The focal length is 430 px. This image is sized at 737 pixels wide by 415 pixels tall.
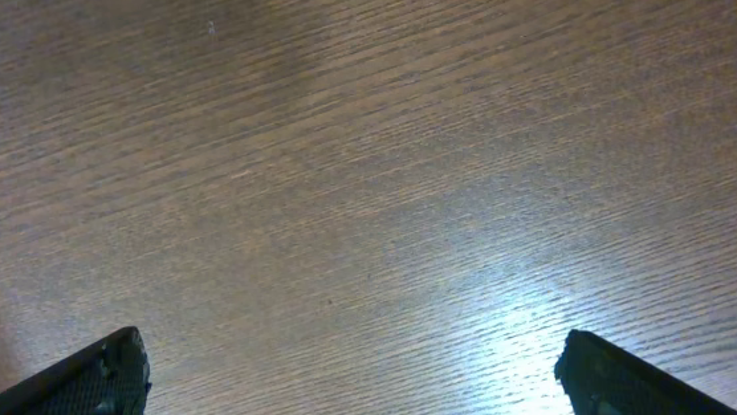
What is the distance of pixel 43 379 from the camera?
0.221 ft

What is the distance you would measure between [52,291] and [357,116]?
0.513 feet

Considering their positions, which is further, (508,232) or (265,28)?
(508,232)

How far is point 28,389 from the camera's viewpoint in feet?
0.212

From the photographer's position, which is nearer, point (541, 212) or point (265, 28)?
point (265, 28)

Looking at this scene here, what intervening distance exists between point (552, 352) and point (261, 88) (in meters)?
0.181

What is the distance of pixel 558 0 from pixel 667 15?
0.157 ft

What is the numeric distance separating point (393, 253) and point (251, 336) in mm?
76

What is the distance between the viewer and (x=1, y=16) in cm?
16.2

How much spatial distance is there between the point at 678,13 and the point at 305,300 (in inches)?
7.96

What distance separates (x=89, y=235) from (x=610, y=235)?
0.233 m

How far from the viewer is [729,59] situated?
187mm

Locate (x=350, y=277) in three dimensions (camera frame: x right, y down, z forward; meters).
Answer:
(-0.008, 0.032, 0.196)

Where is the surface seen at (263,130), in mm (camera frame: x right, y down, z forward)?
(-45, -32, 179)

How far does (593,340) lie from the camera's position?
0.087 m

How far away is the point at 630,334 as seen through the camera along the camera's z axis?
0.212 metres

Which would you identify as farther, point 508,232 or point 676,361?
point 676,361

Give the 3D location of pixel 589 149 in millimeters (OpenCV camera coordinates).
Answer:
(97, -26, 191)

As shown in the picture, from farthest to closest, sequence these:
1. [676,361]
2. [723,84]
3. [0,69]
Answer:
[676,361]
[723,84]
[0,69]

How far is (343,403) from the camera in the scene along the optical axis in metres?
0.209

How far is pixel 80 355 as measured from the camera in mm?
76

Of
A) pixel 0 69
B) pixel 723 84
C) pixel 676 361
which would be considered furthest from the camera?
pixel 676 361

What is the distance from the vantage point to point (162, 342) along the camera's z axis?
7.69 inches
